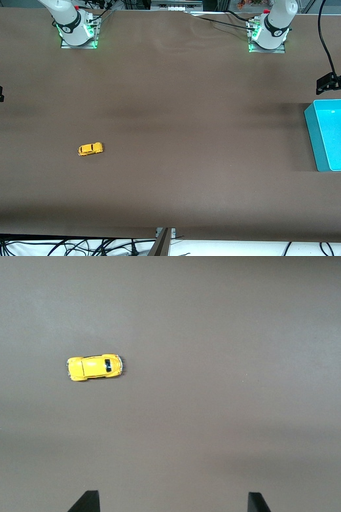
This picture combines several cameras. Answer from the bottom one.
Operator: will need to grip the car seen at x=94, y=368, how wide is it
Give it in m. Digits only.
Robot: 0.041
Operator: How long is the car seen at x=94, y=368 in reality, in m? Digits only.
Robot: 0.107
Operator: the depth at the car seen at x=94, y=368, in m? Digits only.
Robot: 0.487
